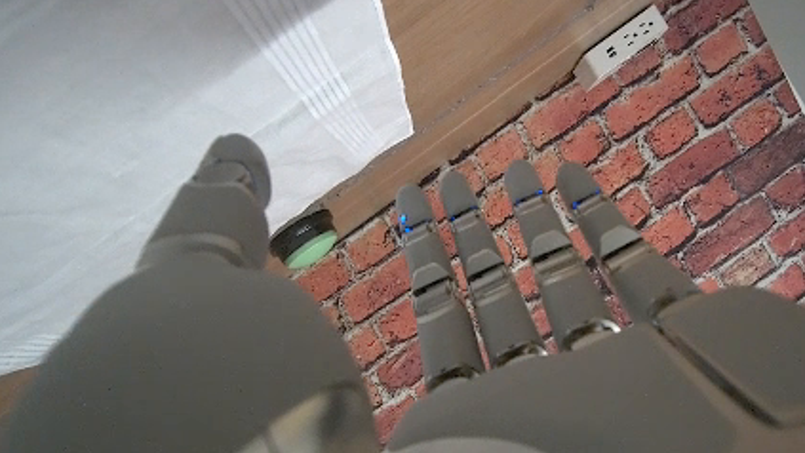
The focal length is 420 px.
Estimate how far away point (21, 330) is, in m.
0.306
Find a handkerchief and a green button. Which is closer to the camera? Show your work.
Handkerchief: at (86, 107), depth ≈ 17.4 cm
Green button: at (309, 244), depth ≈ 52.0 cm
Compare the depths: 17.4 < 52.0
Closer to the camera: handkerchief
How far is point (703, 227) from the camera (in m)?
0.785
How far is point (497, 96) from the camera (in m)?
0.586
